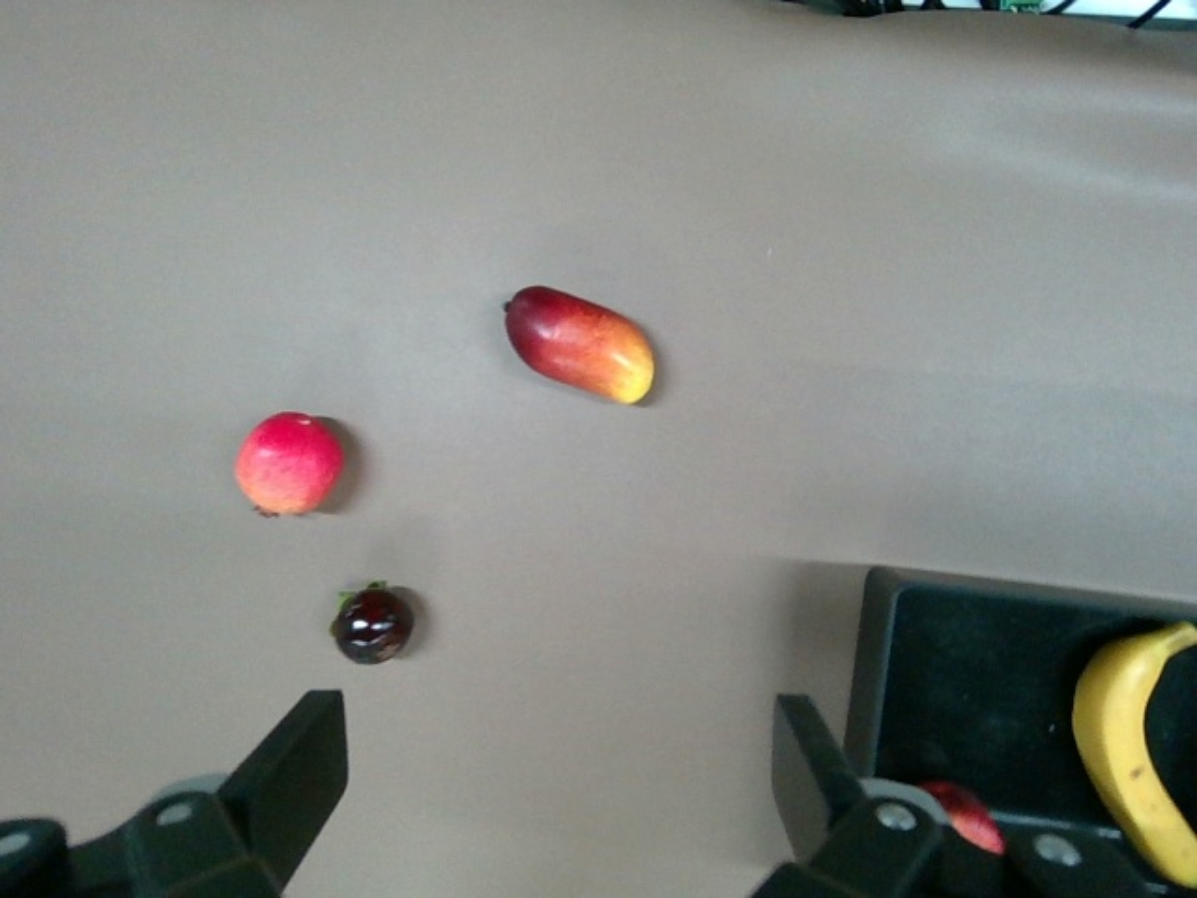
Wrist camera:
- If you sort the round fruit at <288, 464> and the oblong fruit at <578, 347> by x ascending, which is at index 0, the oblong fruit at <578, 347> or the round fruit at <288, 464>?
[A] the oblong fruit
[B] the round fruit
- [B] the round fruit
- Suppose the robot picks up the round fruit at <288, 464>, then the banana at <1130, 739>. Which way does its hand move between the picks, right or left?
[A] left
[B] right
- [B] right
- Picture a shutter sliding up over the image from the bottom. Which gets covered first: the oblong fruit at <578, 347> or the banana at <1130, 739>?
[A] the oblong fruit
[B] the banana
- [B] the banana
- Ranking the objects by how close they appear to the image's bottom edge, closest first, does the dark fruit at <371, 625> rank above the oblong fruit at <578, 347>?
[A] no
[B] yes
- [B] yes
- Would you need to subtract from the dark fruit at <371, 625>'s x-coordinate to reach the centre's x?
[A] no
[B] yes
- [A] no
